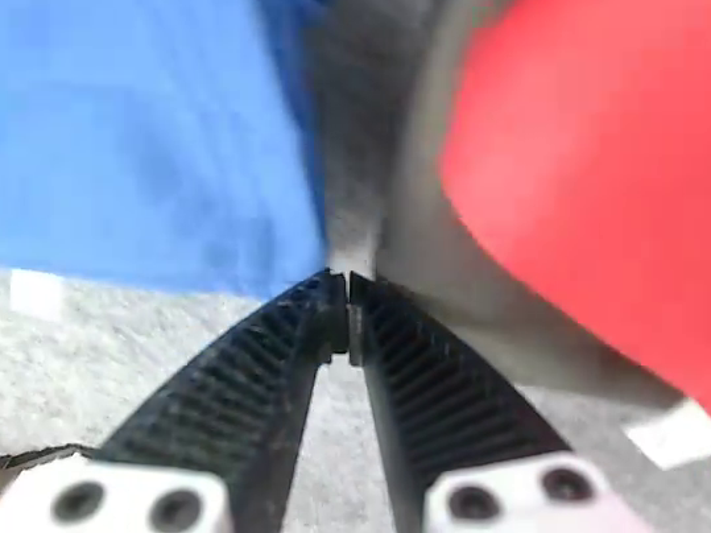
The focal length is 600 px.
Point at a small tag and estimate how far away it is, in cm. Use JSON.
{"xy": [34, 290], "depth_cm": 18.7}
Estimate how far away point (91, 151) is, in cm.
13.7
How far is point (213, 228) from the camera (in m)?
0.142
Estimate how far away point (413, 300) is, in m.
0.124
